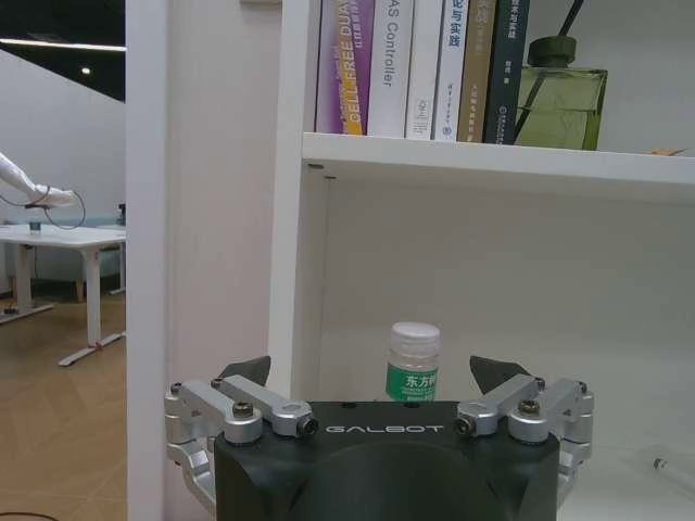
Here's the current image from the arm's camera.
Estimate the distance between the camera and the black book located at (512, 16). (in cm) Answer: About 32.6 centimetres
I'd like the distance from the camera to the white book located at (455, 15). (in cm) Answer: About 32.7 centimetres
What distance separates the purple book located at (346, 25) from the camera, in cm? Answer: About 33.7 centimetres
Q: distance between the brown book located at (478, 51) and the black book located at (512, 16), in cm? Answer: About 3.5 centimetres
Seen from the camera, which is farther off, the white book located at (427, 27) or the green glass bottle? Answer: The green glass bottle
